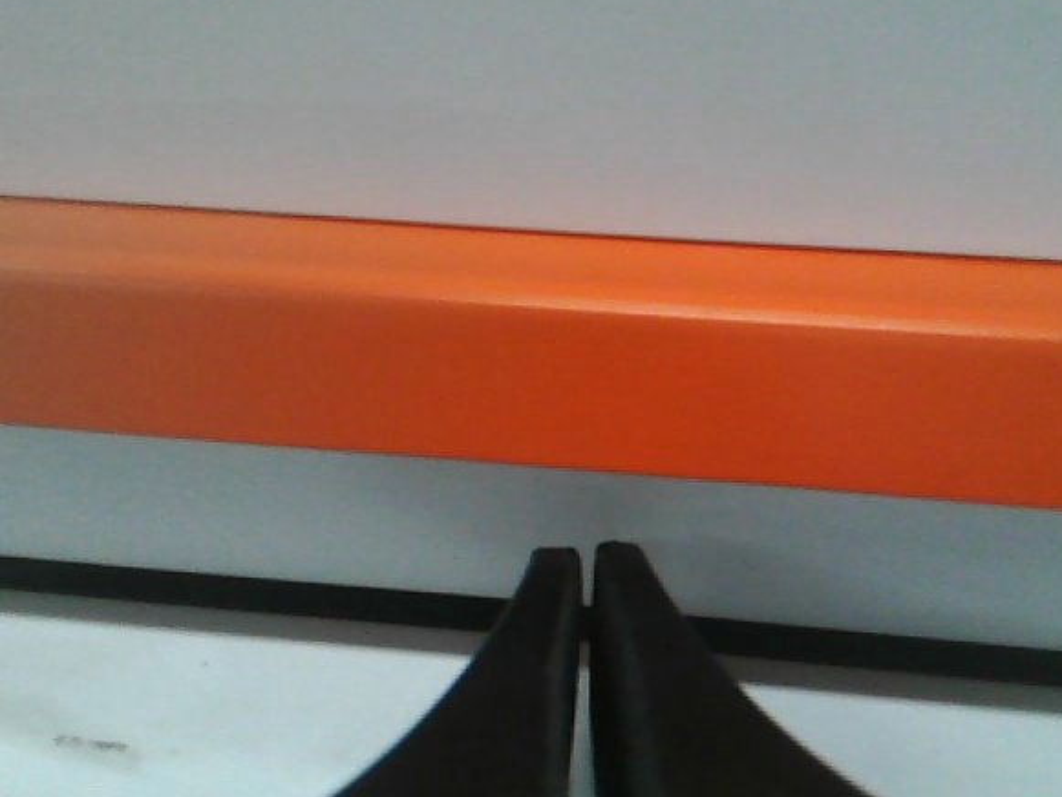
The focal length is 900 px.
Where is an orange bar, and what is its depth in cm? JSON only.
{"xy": [880, 371], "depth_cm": 10.7}
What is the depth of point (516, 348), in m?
0.11
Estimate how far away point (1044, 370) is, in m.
0.10
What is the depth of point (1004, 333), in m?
0.10
